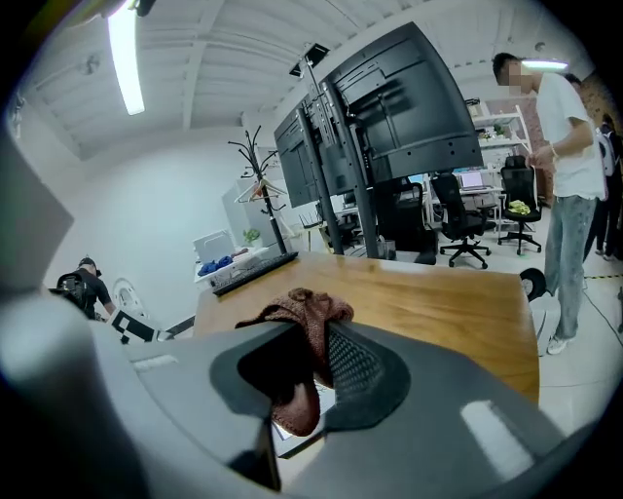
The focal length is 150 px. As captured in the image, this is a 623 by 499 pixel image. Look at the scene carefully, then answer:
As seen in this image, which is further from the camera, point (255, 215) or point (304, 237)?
point (304, 237)

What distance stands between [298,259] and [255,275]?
8.47 inches

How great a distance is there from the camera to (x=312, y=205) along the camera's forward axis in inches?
112.07

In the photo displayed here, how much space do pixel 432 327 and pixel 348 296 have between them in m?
0.19

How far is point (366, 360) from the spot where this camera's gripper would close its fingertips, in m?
0.06

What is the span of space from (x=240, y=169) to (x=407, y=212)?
2.35 metres

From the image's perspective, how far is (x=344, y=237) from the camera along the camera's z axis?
302.1cm

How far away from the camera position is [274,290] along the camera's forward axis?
46.3 centimetres

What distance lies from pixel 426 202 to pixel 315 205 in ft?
6.96

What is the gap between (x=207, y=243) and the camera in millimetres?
1003

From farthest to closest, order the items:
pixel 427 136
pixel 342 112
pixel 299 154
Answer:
pixel 299 154 → pixel 342 112 → pixel 427 136

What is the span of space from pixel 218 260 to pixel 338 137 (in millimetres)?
1150

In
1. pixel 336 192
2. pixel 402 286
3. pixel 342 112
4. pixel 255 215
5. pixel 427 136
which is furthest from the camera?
pixel 255 215

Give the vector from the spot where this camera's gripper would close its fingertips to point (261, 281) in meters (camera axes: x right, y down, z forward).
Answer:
(-0.210, 0.087, 0.468)

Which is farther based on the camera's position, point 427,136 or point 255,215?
point 255,215

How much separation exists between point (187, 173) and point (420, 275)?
8.446 ft

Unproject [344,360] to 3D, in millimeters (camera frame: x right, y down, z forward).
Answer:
(18, 69, 76)

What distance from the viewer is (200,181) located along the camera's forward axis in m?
1.63

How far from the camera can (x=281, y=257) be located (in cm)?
71.7

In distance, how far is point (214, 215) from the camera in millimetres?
1791

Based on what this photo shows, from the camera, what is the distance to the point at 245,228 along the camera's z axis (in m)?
1.62

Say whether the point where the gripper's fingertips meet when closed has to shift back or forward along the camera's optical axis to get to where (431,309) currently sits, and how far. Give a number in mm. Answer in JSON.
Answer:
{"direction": "forward", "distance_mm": 106}

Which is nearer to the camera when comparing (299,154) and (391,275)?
(391,275)

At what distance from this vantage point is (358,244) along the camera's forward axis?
281.9cm

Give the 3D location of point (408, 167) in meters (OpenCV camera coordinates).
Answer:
(0.343, -0.292, 0.440)

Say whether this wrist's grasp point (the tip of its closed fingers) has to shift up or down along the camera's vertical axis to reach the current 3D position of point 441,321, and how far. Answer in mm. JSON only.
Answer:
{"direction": "down", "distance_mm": 70}

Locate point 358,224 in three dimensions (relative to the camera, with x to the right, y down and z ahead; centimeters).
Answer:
(96.8, -49.1, 307.5)
